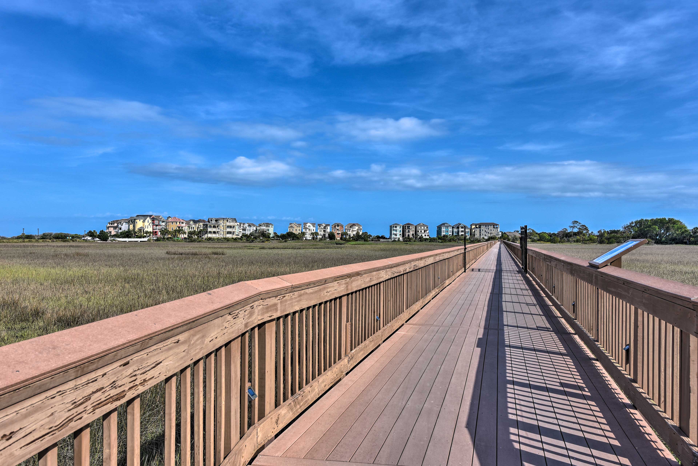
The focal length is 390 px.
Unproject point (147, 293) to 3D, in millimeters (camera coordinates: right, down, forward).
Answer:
(-5473, 1638, 10562)

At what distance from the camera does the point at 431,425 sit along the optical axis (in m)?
2.90

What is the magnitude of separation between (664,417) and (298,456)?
8.02 ft

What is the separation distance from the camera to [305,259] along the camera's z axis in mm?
27641

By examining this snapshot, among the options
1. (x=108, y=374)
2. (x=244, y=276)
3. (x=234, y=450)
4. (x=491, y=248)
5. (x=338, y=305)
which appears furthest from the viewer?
(x=491, y=248)

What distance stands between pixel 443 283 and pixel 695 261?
23898mm

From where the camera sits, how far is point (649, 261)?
24.1m

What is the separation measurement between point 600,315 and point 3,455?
5.17 m

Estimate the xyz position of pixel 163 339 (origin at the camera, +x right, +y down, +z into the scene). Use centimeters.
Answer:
(-75, 43, 158)

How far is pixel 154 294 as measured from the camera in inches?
404

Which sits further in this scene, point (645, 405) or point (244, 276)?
point (244, 276)

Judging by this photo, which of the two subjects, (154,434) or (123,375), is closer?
(123,375)

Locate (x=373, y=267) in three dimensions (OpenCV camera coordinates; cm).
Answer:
(28, 39, 446)

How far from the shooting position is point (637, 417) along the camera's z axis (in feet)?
9.92

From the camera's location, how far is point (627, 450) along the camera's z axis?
2572 mm

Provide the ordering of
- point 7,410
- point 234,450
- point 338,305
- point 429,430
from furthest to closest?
point 338,305 → point 429,430 → point 234,450 → point 7,410

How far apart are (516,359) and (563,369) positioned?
1.64 ft

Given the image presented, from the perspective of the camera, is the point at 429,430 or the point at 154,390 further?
the point at 154,390

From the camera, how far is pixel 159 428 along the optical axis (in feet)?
11.0

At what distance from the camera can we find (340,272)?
11.8ft

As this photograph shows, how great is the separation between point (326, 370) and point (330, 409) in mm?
390

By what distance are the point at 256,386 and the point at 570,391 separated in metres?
2.89

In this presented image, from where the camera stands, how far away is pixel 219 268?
19.1m
